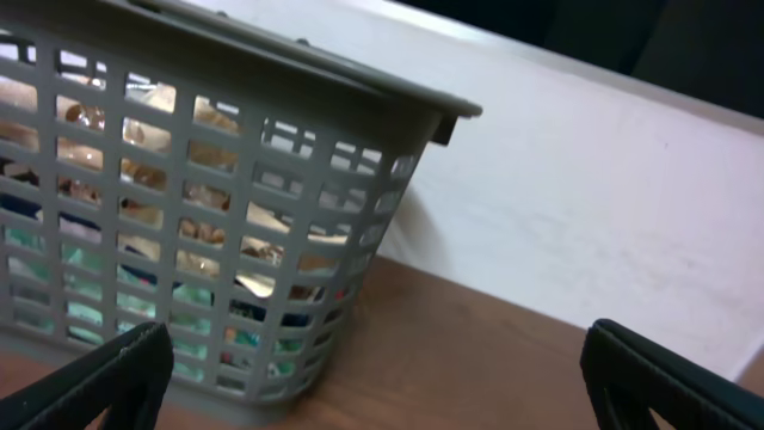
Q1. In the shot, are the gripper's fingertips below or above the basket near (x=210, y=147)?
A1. Below

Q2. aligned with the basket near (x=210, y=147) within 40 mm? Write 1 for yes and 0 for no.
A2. 0

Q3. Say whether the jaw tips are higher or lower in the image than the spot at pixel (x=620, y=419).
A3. Higher

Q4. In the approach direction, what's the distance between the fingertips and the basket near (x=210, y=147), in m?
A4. Approximately 0.127 m

